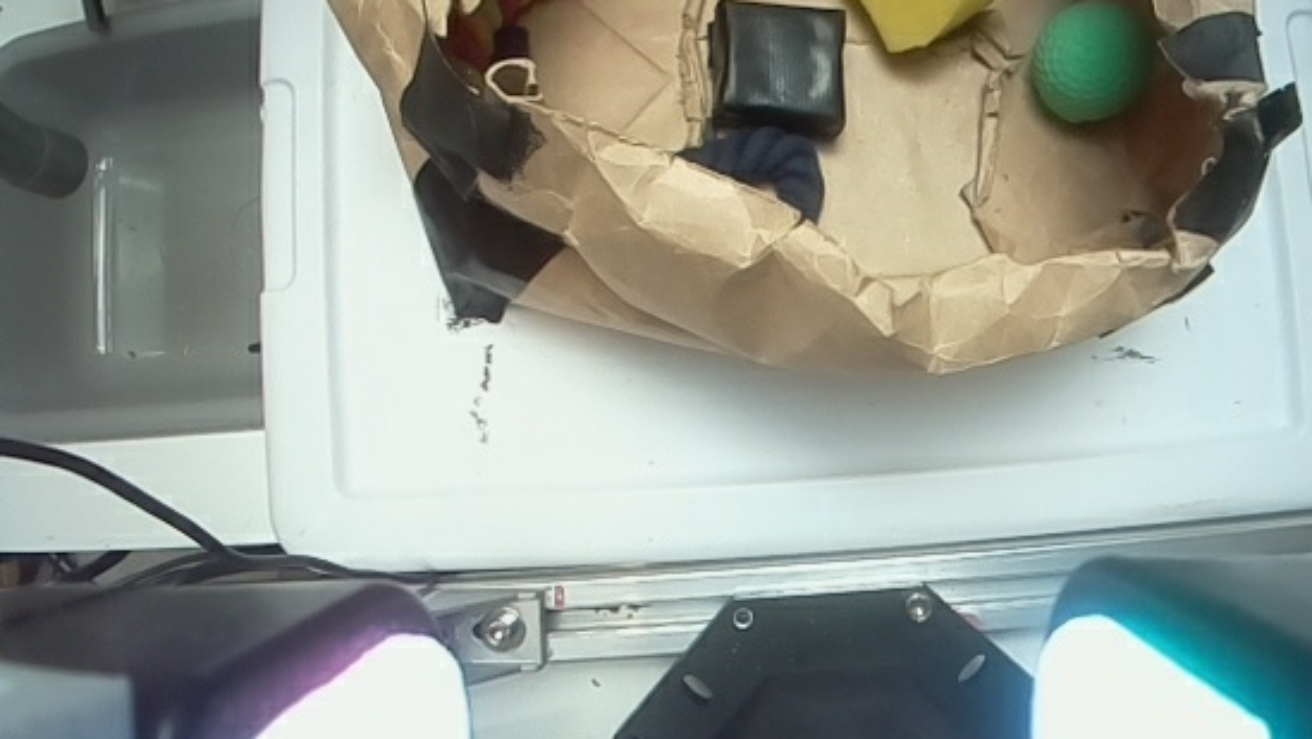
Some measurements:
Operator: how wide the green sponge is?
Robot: Approximately 0.039 meters.
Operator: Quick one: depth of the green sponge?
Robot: 0.268 meters.
